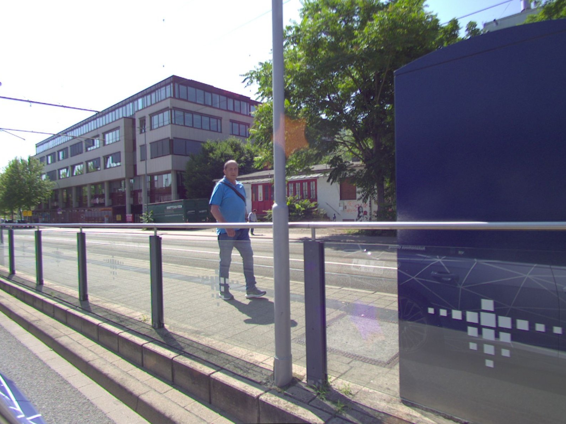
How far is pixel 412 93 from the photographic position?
193 centimetres

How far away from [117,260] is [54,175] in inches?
3010

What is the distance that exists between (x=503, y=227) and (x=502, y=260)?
296 inches

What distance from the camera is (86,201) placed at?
63.2 meters

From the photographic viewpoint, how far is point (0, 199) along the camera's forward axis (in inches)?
2598

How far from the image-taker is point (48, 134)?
756 inches

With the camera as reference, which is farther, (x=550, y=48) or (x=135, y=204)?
(x=135, y=204)

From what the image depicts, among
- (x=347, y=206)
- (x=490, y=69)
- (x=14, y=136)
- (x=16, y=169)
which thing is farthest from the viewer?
(x=16, y=169)

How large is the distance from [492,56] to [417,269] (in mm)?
5761

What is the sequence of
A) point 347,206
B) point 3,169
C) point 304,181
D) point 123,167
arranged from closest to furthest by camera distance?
point 347,206 < point 304,181 < point 123,167 < point 3,169

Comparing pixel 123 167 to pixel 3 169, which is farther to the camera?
pixel 3 169

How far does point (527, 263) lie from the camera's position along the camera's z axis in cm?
750

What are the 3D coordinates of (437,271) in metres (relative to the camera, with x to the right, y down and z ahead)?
(2.92, 1.09, 6.67)

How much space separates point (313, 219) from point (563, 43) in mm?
1471

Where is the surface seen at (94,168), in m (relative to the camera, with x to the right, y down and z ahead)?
(-30.54, -6.86, 57.43)

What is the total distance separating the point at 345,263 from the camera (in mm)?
8304

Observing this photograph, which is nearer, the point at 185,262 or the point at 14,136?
the point at 185,262

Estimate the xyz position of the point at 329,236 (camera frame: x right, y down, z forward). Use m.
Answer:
(2.44, 1.27, 18.41)

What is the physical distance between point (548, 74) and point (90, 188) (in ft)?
225

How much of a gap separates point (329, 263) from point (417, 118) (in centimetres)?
630

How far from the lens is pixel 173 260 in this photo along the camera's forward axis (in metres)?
10.1

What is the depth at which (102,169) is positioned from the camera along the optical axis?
181 feet

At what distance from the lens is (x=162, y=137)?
4267cm
